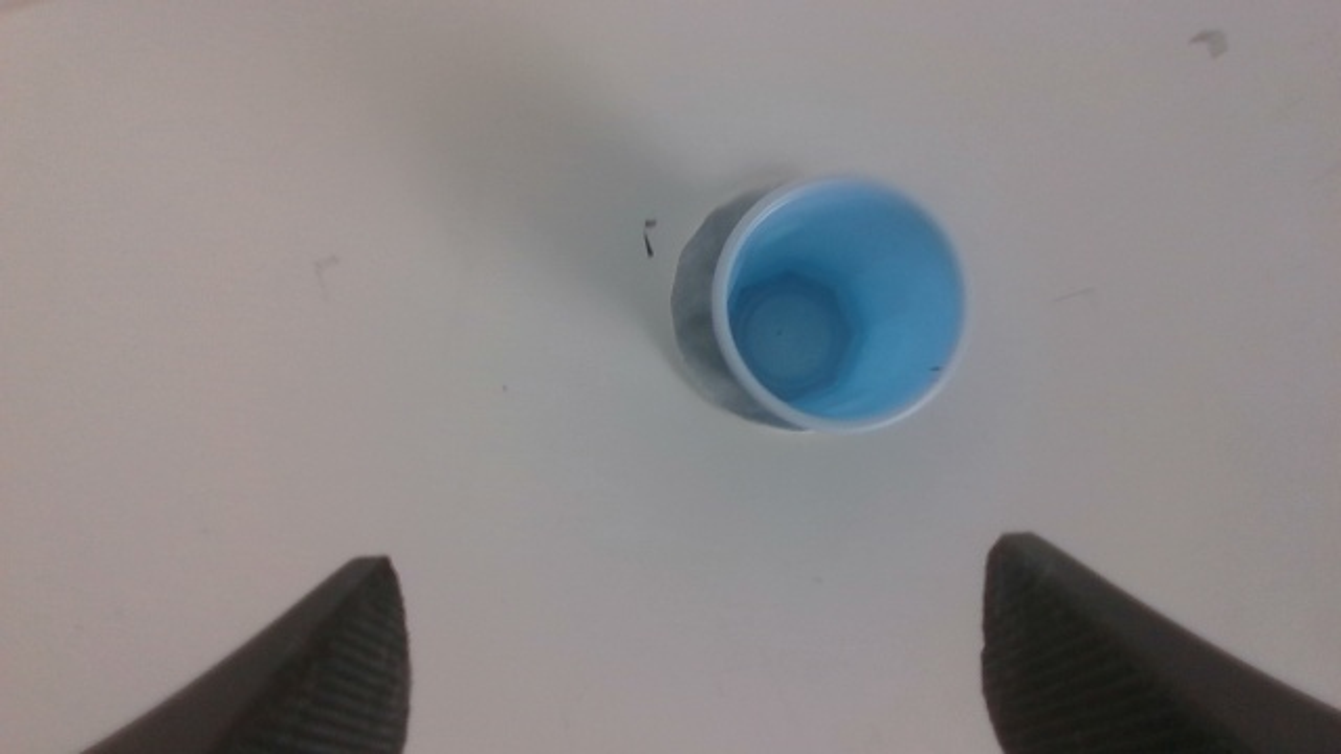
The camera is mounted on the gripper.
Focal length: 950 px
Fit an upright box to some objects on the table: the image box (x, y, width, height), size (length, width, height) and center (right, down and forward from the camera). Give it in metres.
blue plastic cup: [710, 178, 256, 253], [0.075, 0.067, 0.060], [0.052, -0.020, 0.316] m

